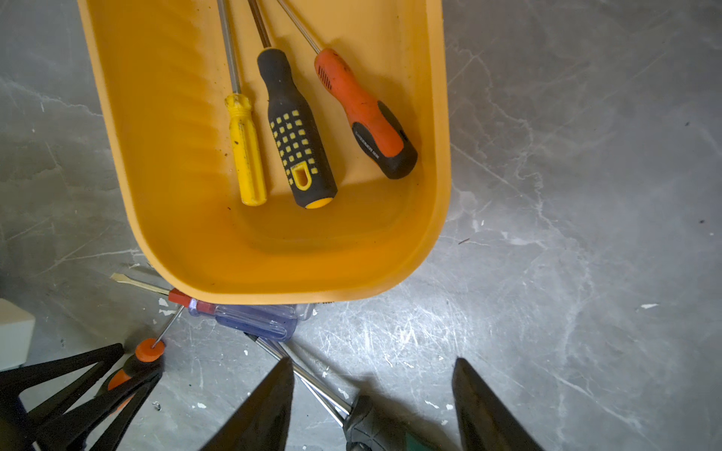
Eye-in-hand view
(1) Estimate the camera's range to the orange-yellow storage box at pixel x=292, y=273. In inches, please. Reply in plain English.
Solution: From the lens, the orange-yellow storage box at pixel x=292, y=273 is about 5.8 in away.
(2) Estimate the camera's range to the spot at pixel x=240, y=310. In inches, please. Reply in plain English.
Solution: From the lens, the spot at pixel x=240, y=310 is about 7.6 in away.
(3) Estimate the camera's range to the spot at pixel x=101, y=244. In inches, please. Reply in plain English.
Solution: From the lens, the spot at pixel x=101, y=244 is about 9.0 in away.
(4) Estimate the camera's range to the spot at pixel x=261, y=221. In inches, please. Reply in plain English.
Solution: From the lens, the spot at pixel x=261, y=221 is about 7.6 in away.
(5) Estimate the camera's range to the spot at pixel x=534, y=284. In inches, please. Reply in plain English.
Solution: From the lens, the spot at pixel x=534, y=284 is about 6.6 in away.
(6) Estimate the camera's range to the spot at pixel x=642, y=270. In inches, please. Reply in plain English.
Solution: From the lens, the spot at pixel x=642, y=270 is about 6.1 in away.
